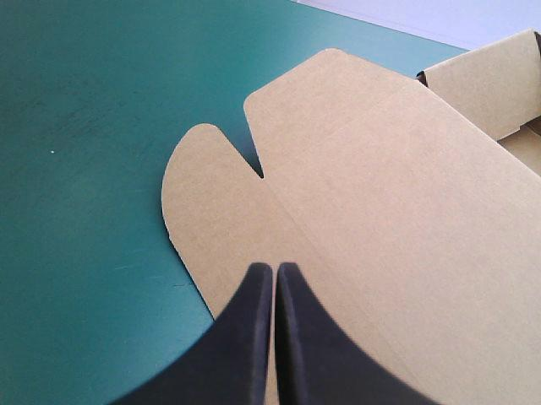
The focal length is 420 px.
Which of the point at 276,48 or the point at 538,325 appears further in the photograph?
the point at 276,48

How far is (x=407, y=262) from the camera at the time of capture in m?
0.334

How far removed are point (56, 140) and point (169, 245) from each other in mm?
182

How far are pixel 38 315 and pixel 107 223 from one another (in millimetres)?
94

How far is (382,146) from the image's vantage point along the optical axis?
38.8cm

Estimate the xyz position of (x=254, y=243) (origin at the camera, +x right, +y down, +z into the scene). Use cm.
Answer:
(-1.3, 5.3, 36.4)

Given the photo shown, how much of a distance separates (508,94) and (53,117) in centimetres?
50.8

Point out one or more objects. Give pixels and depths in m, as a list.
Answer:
- lid (363, 195): 0.368 m

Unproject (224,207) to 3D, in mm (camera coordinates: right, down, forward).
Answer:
(-42, 22, 387)

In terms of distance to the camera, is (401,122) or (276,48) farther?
(276,48)

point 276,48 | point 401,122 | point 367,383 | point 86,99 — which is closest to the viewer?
point 367,383

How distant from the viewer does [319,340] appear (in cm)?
8.0

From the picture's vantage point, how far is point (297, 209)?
0.372m

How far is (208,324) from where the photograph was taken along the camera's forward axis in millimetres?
335

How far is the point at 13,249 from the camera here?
36.0cm

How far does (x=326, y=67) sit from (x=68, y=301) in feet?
1.083

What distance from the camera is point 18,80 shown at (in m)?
0.498

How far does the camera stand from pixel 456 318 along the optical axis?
309 millimetres
